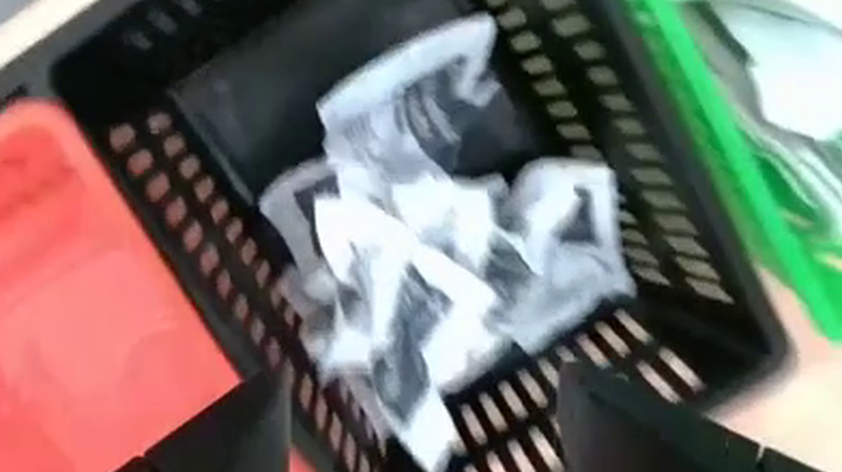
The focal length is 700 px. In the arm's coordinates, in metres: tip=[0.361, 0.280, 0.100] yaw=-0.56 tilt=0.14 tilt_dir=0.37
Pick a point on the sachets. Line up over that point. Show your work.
Sachets: at (419, 271)
Going straight down, the gripper lands at: (386, 310)
Error right in the picture: about 0.007 m
Error up in the picture: about 0.008 m
Picture right, in the arm's axes = (cos(yaw), sin(yaw)) = (cos(-0.56), sin(-0.56)) = (0.847, -0.531)
Picture up, in the arm's axes = (-sin(yaw), cos(yaw)) = (0.531, 0.847)
Move = error right * picture right + error up * picture up = 0.007 * (0.847, -0.531) + 0.008 * (0.531, 0.847) = (0.010, 0.003) m
New position = tip + move = (0.361, 0.280) + (0.010, 0.003) = (0.371, 0.283) m
Length of the move = sqrt(0.010^2 + 0.003^2) = 0.010 m
Lined up to begin with (within 0.02 m)? 0.010 < 0.02, so yes
